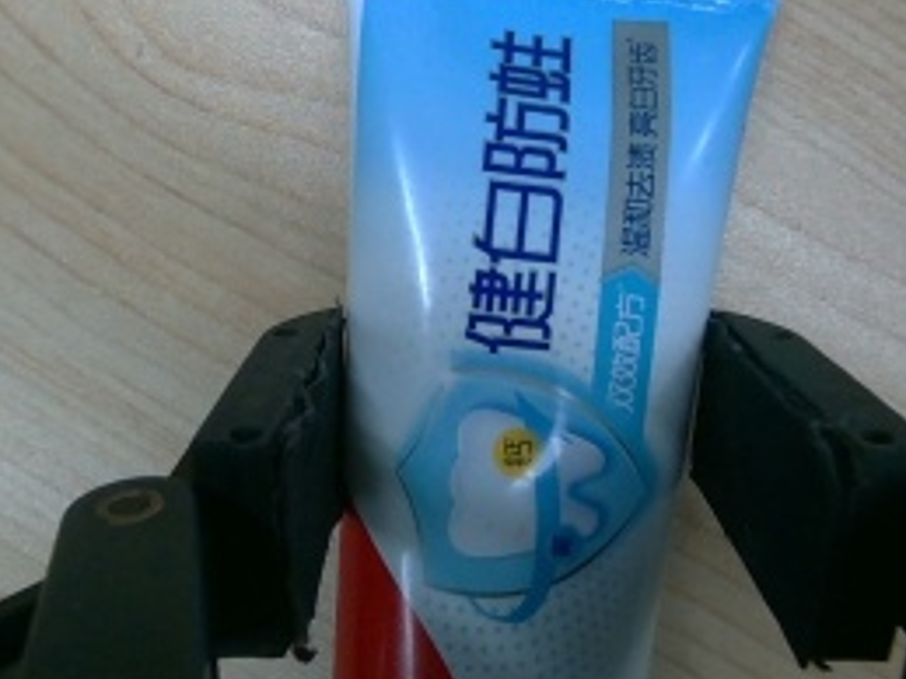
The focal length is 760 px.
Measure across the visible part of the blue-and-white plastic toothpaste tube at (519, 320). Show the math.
Real span ≈ 3.9 cm
Opposite edges: (351, 318), (704, 324)
Apparent span = √((704 − 351)² + (324 − 318)²) = 353 px
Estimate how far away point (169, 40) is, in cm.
11.1
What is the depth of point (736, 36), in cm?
10.1
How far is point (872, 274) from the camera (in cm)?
11.0
